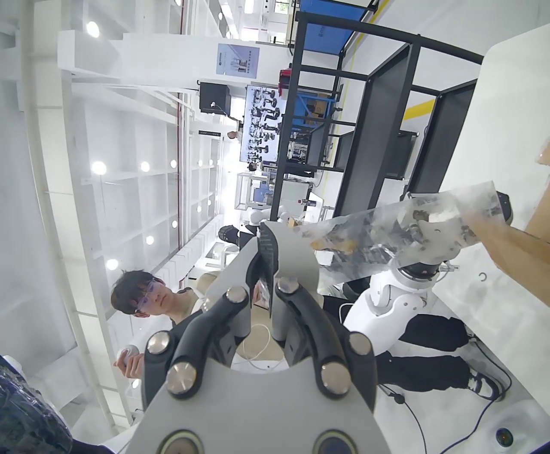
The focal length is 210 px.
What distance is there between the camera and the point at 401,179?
61.48 inches

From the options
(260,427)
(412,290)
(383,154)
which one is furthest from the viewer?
(383,154)

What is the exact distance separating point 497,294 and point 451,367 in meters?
0.676

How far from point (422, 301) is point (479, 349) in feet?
2.926

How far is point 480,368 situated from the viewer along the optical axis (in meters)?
0.833

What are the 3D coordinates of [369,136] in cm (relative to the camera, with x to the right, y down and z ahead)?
(39.3, -36.8, 78.9)

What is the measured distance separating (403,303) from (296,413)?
1.326 ft

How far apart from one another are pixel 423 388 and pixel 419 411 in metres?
0.544

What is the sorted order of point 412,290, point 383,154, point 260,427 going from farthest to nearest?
point 383,154 > point 412,290 > point 260,427

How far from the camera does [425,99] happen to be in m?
1.423

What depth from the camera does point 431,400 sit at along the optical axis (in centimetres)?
105.2

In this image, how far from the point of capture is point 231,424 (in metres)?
0.061

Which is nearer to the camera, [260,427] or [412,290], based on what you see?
[260,427]

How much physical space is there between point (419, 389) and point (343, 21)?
4.162 feet

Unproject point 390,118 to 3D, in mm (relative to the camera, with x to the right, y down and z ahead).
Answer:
(389, -361, 635)

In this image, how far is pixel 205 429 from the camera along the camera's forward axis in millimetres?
62

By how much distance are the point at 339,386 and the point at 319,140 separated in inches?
70.18

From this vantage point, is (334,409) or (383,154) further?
(383,154)

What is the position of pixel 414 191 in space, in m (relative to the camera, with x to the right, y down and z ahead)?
(0.697, -0.190, 0.968)

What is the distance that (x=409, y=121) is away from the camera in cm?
157.2

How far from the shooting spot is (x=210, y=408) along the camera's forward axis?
6.2cm

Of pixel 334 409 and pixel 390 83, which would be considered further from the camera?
pixel 390 83

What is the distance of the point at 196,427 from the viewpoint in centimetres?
6.2
